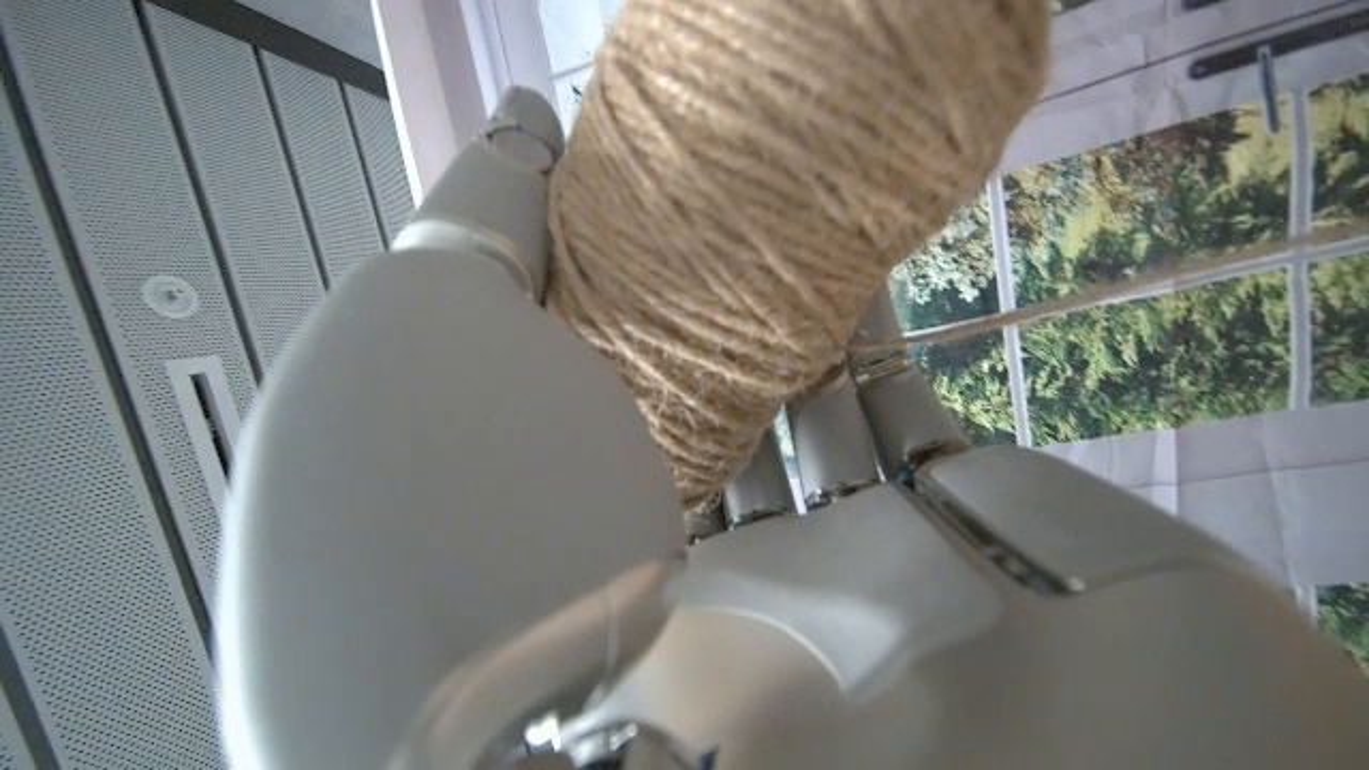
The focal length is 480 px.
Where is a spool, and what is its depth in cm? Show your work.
Pixel: (773, 214)
Endpoints: (607, 39), (889, 271)
Span in pixels = √((889 − 607)² + (271 − 39)²) = 365 px
Actual span ≈ 5.4 cm
Distance from the camera = focal length × actual span / span in pixels = 480 × 5.4 / 365 = 7.1 cm
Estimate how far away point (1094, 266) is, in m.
0.412
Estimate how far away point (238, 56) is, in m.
1.044
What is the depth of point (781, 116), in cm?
6.2
